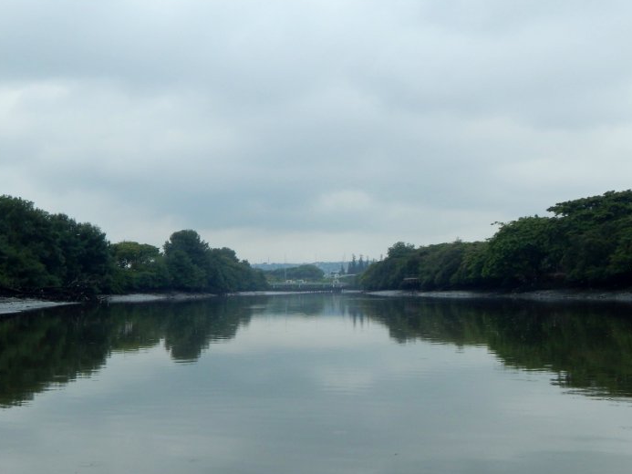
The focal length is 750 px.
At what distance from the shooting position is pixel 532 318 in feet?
135

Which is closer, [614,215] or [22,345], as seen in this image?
[22,345]

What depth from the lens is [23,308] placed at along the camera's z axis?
59824 mm

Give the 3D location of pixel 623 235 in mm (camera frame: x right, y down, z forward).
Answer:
(29122, -111, 71083)

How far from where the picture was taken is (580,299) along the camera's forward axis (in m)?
74.3

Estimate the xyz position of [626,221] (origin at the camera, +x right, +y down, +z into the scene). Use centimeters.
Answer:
(3110, -148, 7506)

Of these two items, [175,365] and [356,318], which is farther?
[356,318]

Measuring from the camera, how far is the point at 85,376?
17859 mm

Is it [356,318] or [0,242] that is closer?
[356,318]

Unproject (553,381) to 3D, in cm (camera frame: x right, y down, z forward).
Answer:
(516, 315, 1623)

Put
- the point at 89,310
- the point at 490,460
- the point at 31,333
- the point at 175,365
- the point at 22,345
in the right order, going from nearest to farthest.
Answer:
1. the point at 490,460
2. the point at 175,365
3. the point at 22,345
4. the point at 31,333
5. the point at 89,310

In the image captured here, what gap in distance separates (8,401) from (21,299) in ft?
195

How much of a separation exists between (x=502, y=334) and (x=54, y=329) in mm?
20436

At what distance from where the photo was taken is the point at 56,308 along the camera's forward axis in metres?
64.9

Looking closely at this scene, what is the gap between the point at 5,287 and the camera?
6847cm

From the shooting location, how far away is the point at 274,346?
2575cm

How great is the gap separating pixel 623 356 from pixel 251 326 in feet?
69.3

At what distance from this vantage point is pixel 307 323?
42.1 meters

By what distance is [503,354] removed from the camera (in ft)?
72.1

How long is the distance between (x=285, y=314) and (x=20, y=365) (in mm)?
35853

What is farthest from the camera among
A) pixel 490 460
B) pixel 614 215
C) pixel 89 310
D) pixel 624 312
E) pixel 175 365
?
pixel 614 215

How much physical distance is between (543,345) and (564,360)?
4.31 meters

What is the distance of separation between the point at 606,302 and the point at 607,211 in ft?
54.6
